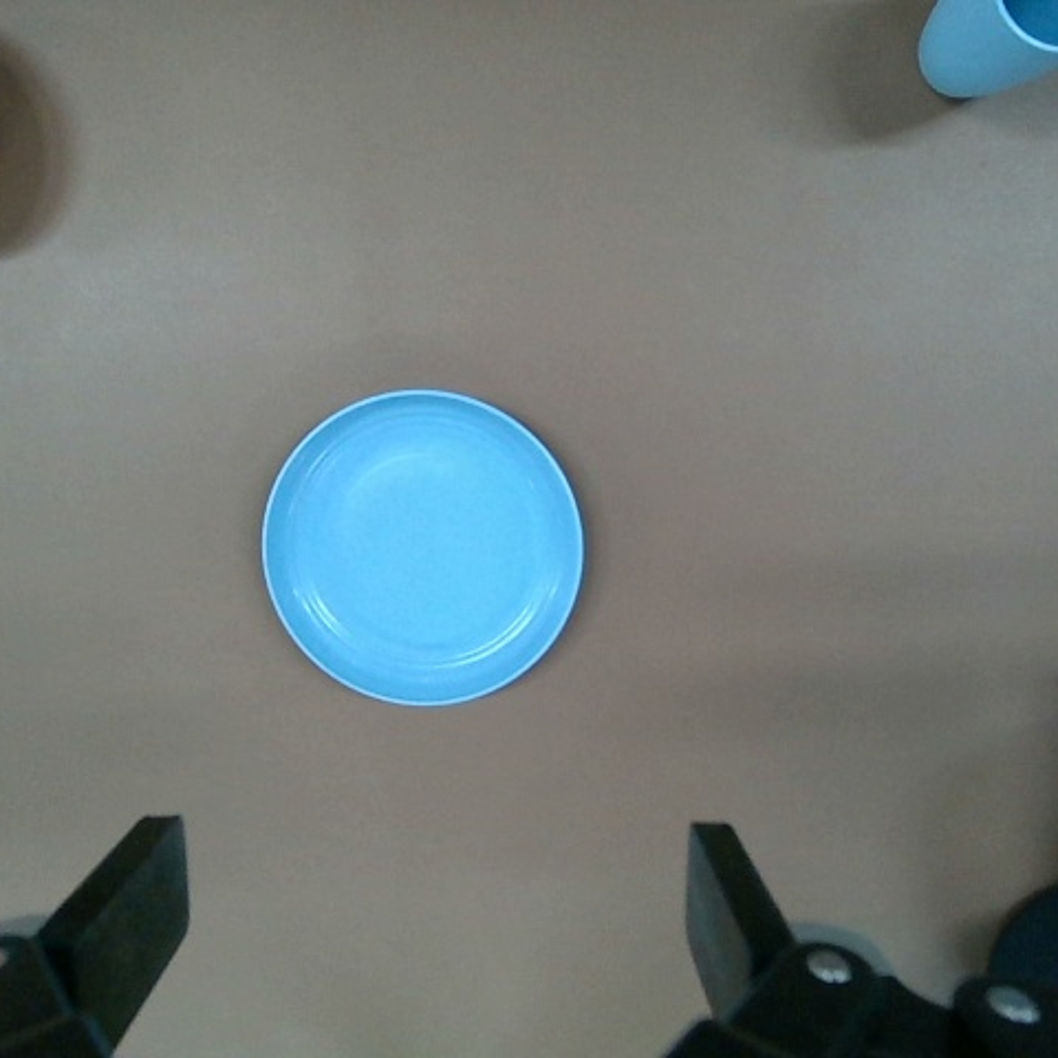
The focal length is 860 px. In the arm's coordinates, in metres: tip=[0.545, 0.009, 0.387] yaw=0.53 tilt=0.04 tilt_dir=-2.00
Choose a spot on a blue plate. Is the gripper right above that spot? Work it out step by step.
Blue plate: at (419, 534)
Where the gripper would land: (500, 541)
Error right in the picture ≈ -0.051 m
Error up in the picture ≈ 0.004 m
Picture right, in the arm's axes = (cos(yaw), sin(yaw)) = (cos(0.53), sin(0.53)) = (0.863, 0.506)
Picture up, in the arm's axes = (-sin(yaw), cos(yaw)) = (-0.506, 0.863)
Move = error right × picture right + error up × picture up = -0.051 × (0.863, 0.506) + 0.004 × (-0.506, 0.863) = (-0.046, -0.022) m
New position = tip + move = (0.545, 0.009) + (-0.046, -0.022) = (0.499, -0.013) m
Length of the move = √((-0.046)² + (-0.022)²) = 0.051 m
Lined up (within 0.02 m)? 0.051 ≥ 0.02, so no
